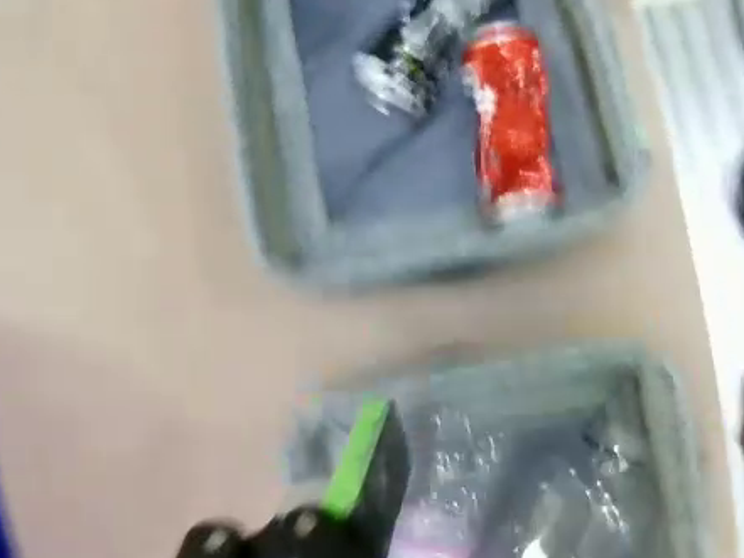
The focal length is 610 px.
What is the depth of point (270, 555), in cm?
9.0
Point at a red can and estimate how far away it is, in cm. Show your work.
Pixel: (503, 56)
Opposite edges: (479, 125), (547, 116)
Apparent size = √((547 − 479)² + (125 − 116)²) = 69 px
Actual size ≈ 4.2 cm
Depth = focal length × actual size ÷ apparent size = 610 × 4.2 ÷ 69 = 37.1 cm
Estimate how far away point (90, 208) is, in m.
0.423
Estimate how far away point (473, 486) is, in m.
0.380
